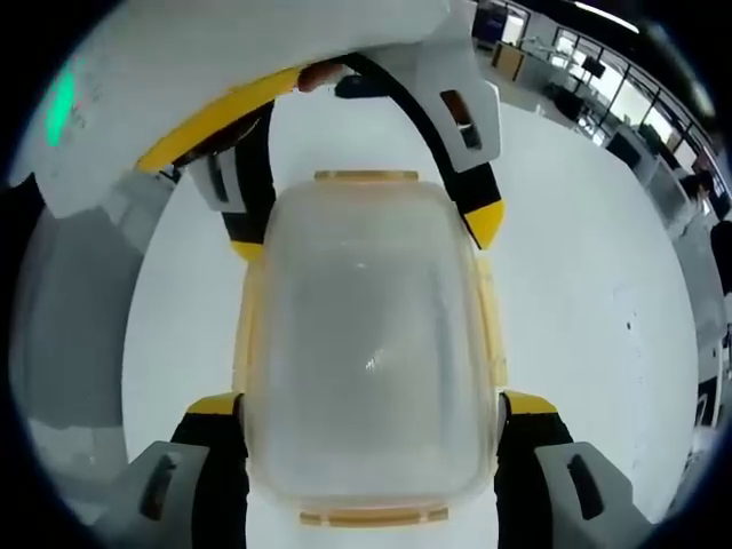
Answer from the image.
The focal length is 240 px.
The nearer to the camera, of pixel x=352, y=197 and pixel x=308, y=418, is pixel x=308, y=418.
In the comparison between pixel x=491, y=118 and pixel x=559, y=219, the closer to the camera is pixel x=491, y=118.
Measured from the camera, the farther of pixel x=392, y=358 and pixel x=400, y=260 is pixel x=400, y=260.
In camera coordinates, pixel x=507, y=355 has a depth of 16.4 centimetres.
